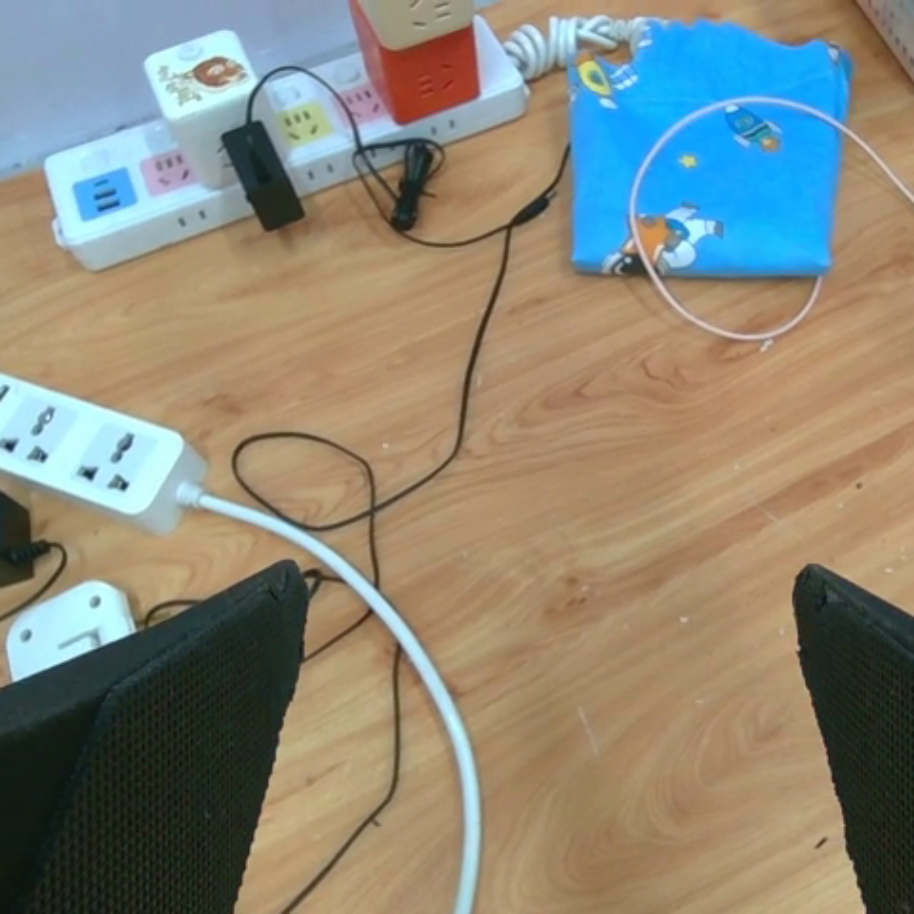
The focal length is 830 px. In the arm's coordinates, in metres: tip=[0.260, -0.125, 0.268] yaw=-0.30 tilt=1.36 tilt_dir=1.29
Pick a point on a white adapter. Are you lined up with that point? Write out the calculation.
White adapter: at (77, 448)
Going straight down, the gripper lands at: (572, 770)
Error right in the image ≈ -0.257 m
Error up in the image ≈ 0.146 m
Image right, in the arm's axes = (cos(yaw), sin(yaw)) = (cos(-0.30), sin(-0.30)) = (0.955, -0.296)
Image up, in the arm's axes = (-sin(yaw), cos(yaw)) = (0.296, 0.955)
Move = error right × image right + error up × image up = -0.257 × (0.955, -0.296) + 0.146 × (0.296, 0.955) = (-0.202, 0.216) m
Target = tip + move = (0.260, -0.125) + (-0.202, 0.216) = (0.058, 0.091) m
Distance to move = √((-0.202)² + 0.216²) = 0.296 m
Lined up (within 0.02 m)? 0.296 ≥ 0.02, so no
